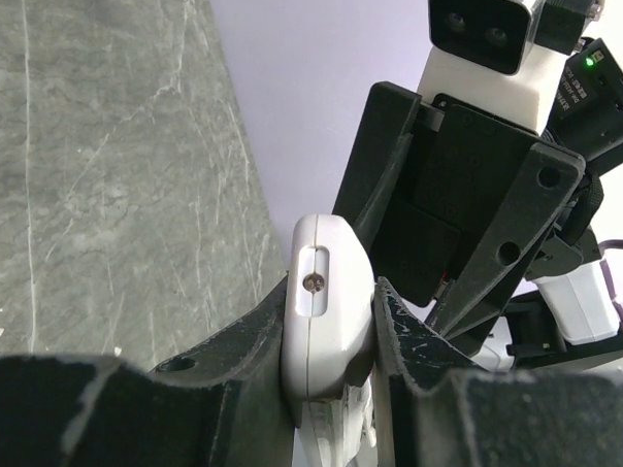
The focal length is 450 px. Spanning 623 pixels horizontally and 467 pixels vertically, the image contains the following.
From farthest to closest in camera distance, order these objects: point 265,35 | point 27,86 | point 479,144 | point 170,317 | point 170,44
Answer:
point 265,35
point 170,44
point 170,317
point 27,86
point 479,144

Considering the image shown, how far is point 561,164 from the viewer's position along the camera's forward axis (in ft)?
0.52

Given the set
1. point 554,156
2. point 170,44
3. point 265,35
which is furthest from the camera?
point 265,35

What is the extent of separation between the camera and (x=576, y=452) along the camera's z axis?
2.9 centimetres

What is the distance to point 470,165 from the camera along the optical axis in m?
0.19

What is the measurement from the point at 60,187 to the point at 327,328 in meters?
0.37

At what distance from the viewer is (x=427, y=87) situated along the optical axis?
0.20 metres

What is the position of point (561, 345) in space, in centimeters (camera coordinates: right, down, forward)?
(27.1, 12.2, 45.5)

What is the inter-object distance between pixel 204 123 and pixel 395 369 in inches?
24.54

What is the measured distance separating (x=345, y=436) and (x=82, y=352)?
13.09 inches

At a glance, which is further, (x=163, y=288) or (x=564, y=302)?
(x=163, y=288)

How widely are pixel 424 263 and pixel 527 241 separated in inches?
2.30

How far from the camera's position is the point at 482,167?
18.6 centimetres

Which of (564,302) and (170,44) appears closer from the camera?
(564,302)

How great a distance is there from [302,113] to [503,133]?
0.64 m

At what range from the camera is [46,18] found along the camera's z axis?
41.5 cm

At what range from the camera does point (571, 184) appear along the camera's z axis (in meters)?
0.16

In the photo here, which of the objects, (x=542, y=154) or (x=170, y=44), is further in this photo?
(x=170, y=44)

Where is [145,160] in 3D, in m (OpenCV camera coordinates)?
(-0.178, -0.080, 0.504)

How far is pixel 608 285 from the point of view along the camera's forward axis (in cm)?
38.1

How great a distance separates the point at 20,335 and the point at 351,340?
1.052 feet

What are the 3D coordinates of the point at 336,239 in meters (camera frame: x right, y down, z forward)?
(0.006, 0.001, 0.109)

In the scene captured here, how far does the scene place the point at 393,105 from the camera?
0.18 metres
